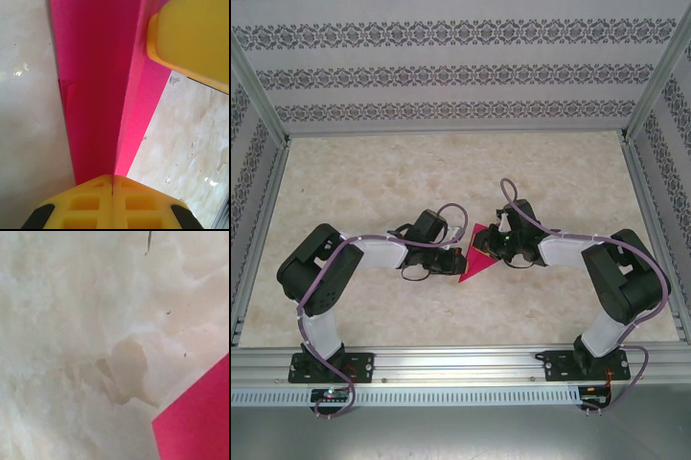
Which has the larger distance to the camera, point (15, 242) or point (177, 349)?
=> point (15, 242)
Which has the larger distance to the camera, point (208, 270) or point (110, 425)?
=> point (110, 425)
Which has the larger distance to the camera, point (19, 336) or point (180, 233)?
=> point (19, 336)
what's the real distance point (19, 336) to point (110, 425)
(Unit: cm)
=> 10.4
